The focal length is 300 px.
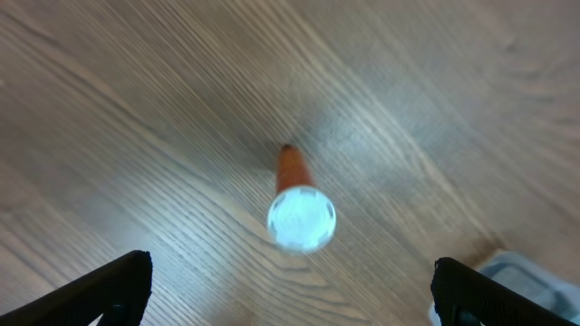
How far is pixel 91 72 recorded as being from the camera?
253 millimetres

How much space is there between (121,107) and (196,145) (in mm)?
72

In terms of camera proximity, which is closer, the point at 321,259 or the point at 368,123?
the point at 368,123

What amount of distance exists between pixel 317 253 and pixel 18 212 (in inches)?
11.43

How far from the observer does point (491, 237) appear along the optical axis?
301 millimetres

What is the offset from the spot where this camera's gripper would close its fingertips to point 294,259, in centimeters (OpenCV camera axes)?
(0.4, 6.3, 20.3)

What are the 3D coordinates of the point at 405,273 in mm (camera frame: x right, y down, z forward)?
(119, 114, 306)

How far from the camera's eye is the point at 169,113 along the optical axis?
263 mm

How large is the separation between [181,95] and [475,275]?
0.821 feet

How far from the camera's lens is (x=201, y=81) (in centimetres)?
25.8

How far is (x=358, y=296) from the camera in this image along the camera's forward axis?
31.0 cm

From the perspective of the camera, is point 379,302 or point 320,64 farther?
point 379,302

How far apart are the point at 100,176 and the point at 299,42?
220mm

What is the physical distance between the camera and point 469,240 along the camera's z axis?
0.300 m

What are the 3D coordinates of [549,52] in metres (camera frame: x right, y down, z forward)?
(0.233, -0.101, 0.263)

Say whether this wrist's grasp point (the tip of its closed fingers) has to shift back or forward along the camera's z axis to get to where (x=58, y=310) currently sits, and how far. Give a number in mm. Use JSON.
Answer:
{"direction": "back", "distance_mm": 36}

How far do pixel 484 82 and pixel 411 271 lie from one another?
0.646 feet

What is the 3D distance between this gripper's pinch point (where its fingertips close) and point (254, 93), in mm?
195

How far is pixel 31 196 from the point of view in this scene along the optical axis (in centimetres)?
27.5

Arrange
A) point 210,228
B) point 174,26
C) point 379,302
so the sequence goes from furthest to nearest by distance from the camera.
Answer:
point 379,302 > point 210,228 > point 174,26

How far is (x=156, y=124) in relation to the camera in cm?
26.4

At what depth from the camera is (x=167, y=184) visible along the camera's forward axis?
27.6 centimetres

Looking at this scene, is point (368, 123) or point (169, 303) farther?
point (169, 303)

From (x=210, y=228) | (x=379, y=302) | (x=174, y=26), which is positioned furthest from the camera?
(x=379, y=302)

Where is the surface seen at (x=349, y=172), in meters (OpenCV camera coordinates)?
(0.055, 0.008, 0.280)

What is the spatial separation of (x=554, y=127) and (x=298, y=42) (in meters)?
0.255

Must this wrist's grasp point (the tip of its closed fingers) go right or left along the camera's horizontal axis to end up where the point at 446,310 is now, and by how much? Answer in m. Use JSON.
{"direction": "right", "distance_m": 0.047}
